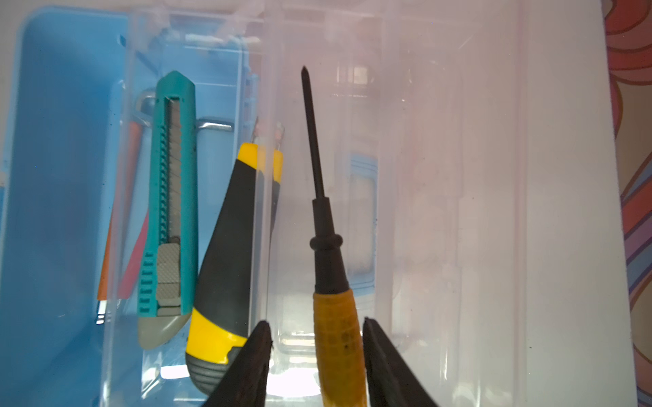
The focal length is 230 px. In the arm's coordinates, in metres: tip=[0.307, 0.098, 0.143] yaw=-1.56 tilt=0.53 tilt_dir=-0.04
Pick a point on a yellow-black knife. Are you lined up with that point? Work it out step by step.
Yellow-black knife: at (229, 247)
Spot straight below the gripper: (310, 332)
Offset right in the image ≈ -0.047 m
Offset up in the image ≈ 0.029 m
Image right, in the arm's axes = (cos(yaw), sin(yaw)) = (cos(-1.56), sin(-1.56)) = (0.011, -1.000)
Image up, in the arm's axes = (-sin(yaw), cos(yaw)) = (1.000, 0.011)
Move = offset right × image right + offset up × image up = -0.047 × (0.011, -1.000) + 0.029 × (1.000, 0.011) = (0.028, 0.047) m
New position = tip + move = (0.307, 0.098) + (0.028, 0.047) = (0.335, 0.145) m
Length of the move = √(0.028² + 0.047²) = 0.055 m
Lined up (within 0.02 m)? 0.055 ≥ 0.02, so no
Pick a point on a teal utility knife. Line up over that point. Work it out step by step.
Teal utility knife: at (169, 197)
Spot straight below the gripper: (310, 332)
Offset right in the image ≈ -0.085 m
Offset up in the image ≈ 0.058 m
Image right, in the arm's axes = (cos(yaw), sin(yaw)) = (cos(-1.56), sin(-1.56)) = (0.011, -1.000)
Image up, in the arm's axes = (-sin(yaw), cos(yaw)) = (1.000, 0.011)
Move = offset right × image right + offset up × image up = -0.085 × (0.011, -1.000) + 0.058 × (1.000, 0.011) = (0.057, 0.086) m
New position = tip + move = (0.307, 0.098) + (0.057, 0.086) = (0.364, 0.184) m
Length of the move = √(0.057² + 0.086²) = 0.103 m
Lined up before the move (within 0.02 m)? 0.103 ≥ 0.02, so no
